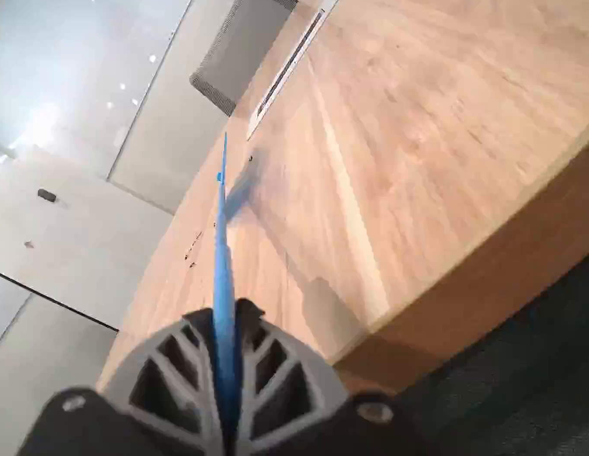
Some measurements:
What's the distance to the point at [129, 54] from the camera position? Tell me briefly.
Answer: Close to 2.82m.
Nearer to camera: the point at [177, 355], or the point at [49, 276]? Tell me briefly.
Answer: Closer: the point at [177, 355]
Report the depth value at the point at [246, 80]. Tell me briefly.
Answer: Depth: 1.37m.
Which is nearer in depth, the point at [68, 40] or the point at [153, 390]? Answer in a sentence.
Answer: The point at [153, 390] is closer.
I'd like the distance from the camera to the point at [193, 106]. Answer in a sentence.
Answer: I'd say 3.05m.
What's the distance between the point at [246, 80] and the point at [177, 355]? Tell me briefly.
Answer: Estimated: 1.38m.
